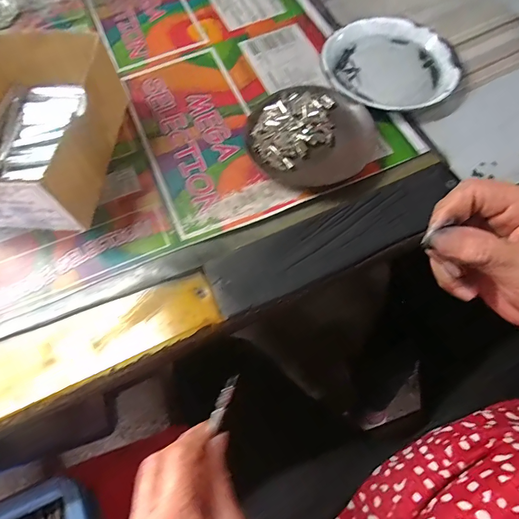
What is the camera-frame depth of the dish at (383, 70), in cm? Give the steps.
Edge pixels: (320, 63), (461, 64)
True size across the view: about 14.5 cm
Size in pixels = sqrt((461 - 320)^2 + (64 - 63)^2) = 141 px
Focal length: about 370 px
Distance = focal length * true size / size in pixels = 370 * 14.5 / 141 = 38.0 cm
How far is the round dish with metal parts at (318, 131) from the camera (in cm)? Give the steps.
Edge pixels: (244, 137), (377, 137)
True size across the view: about 12.3 cm
Size in pixels = 377 - 244 = 133 px
Distance = focal length * true size / size in pixels = 370 * 12.3 / 133 = 34.2 cm
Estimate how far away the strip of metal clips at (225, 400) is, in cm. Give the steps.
Edge pixels: (237, 374), (213, 433)
True size across the view: about 4.3 cm
Size in pixels = sqrt((237 - 213)^2 + (433 - 374)^2) = 64 px
Distance = focal length * true size / size in pixels = 370 * 4.3 / 64 = 24.9 cm
